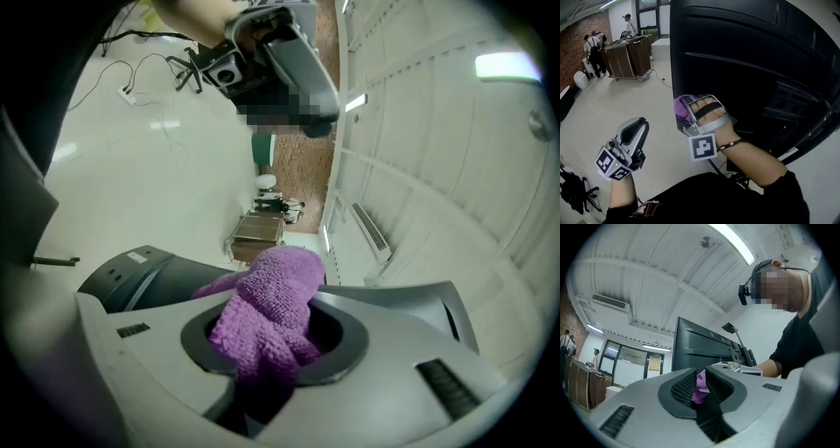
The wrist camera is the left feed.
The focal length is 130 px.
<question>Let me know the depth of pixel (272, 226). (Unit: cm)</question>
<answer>267.9 centimeters</answer>
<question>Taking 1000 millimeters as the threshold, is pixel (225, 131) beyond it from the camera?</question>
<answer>yes</answer>
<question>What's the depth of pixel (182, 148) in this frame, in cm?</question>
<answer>120.7 centimeters</answer>
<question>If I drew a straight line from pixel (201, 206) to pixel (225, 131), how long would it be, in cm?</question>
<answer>139.0 centimeters</answer>
